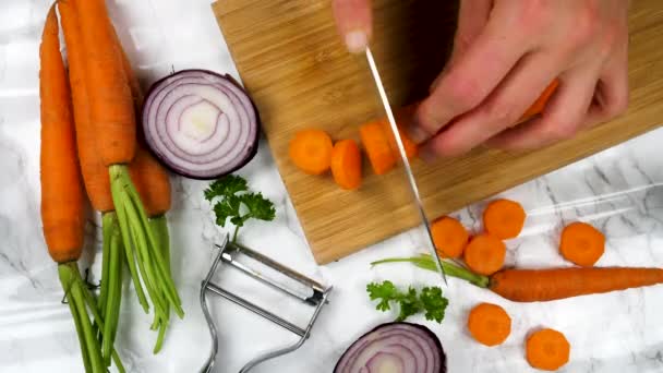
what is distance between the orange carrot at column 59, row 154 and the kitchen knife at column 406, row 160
Roughly 0.260 m.
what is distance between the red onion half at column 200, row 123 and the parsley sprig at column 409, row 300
Roughly 0.196 m.
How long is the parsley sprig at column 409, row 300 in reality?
About 0.058 m, I think.
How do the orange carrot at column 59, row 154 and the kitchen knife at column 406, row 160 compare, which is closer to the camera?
The kitchen knife is closer to the camera.
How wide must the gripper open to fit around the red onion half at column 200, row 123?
About 0.085 m across.
